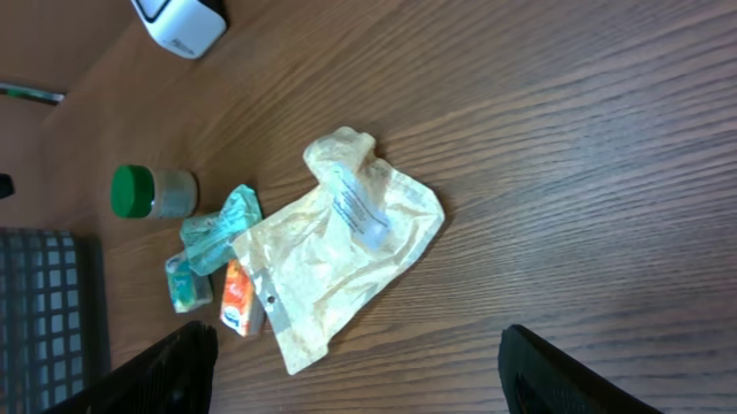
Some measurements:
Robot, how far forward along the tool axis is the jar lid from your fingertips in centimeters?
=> approx. 33.0 centimeters
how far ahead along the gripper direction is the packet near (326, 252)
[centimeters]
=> approx. 20.9 centimeters
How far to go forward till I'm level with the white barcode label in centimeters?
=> approx. 20.3 centimeters
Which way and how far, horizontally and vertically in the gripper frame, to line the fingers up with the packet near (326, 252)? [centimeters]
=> 3.5 centimeters to the left; 10.2 centimeters down
